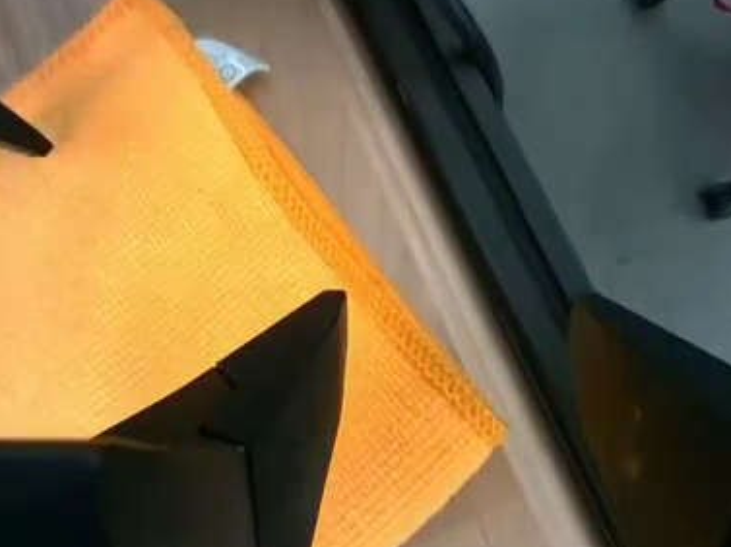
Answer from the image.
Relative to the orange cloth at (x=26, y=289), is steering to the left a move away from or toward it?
toward
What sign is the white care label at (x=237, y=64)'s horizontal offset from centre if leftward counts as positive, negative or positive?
positive
